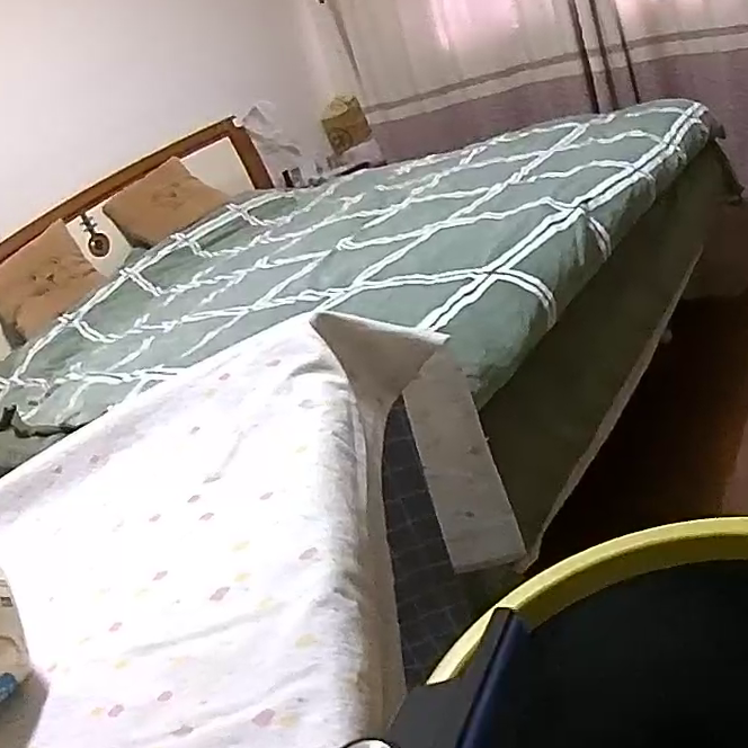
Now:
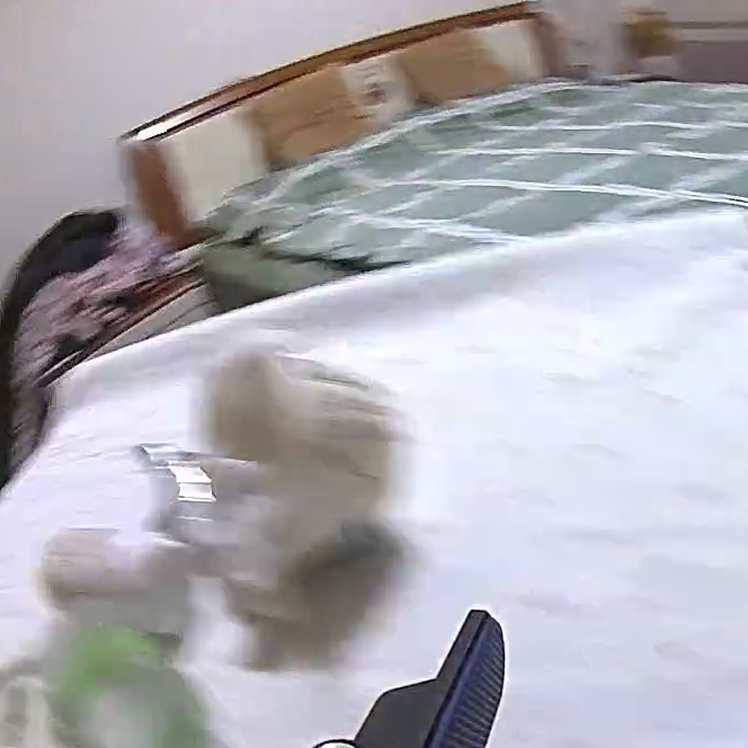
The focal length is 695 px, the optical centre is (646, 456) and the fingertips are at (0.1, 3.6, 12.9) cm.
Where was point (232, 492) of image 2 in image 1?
out of view
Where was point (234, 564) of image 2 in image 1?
out of view
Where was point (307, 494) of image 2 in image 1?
out of view
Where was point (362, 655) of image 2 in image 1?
out of view
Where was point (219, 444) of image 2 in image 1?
out of view
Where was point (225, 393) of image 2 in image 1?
out of view
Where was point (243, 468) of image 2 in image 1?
out of view
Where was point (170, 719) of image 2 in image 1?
out of view
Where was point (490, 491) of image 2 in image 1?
[93, 628]
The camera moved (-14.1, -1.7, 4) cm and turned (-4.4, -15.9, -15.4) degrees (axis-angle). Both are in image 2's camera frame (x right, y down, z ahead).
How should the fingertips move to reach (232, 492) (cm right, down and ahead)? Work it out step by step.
Same point in image 1: out of view, so can't triangulate
Depth by eye ≈ 24.9 cm
Right of the camera ≈ -17.0 cm
Down from the camera ≈ 1.5 cm
From the fingertips = (right, down, depth) − fingertips = (-17.0, 1.5, 24.9) − (0.1, 3.6, 12.9) = (-17.1, -2.1, 12.0) cm
If I closed now, would that point be between the fingertips? no
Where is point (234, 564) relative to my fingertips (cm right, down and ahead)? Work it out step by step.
Same point in image 1: out of view, so can't triangulate
Depth by eye ≈ 23.5 cm
Right of the camera ≈ -16.1 cm
Down from the camera ≈ 4.3 cm
From the fingertips = (right, down, depth) − fingertips = (-16.1, 4.3, 23.5) − (0.1, 3.6, 12.9) = (-16.2, 0.7, 10.6) cm
If I closed now, would that point be between the fingertips? no
